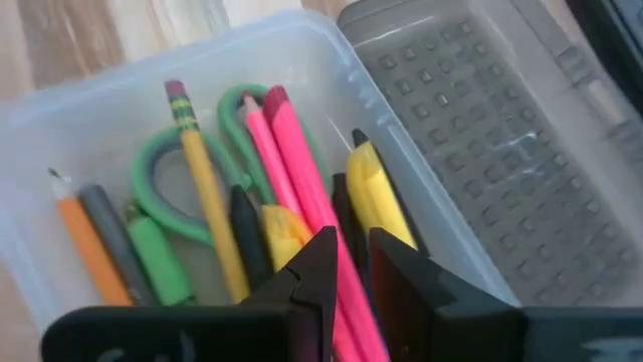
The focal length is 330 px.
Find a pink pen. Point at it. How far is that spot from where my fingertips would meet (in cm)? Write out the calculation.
Where the fingertips would meet: pixel (354, 239), depth ~ 10.9 cm
Pink pen: pixel (257, 125), depth ~ 12.9 cm
Forward = object depth - fingertip depth = 12.9 - 10.9 = 2.0 cm
Right of the fingertips ~ -3.6 cm
Down from the fingertips ~ -4.2 cm
Total distance = sqrt(forward**2 + right**2 + down**2) = sqrt(2.0**2 + (-3.6)**2 + (-4.2)**2) = 5.9 cm
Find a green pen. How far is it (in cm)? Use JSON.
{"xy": [168, 278], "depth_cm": 11.5}
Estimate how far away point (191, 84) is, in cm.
12.5
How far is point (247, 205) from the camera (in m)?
0.121
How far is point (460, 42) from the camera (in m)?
0.207
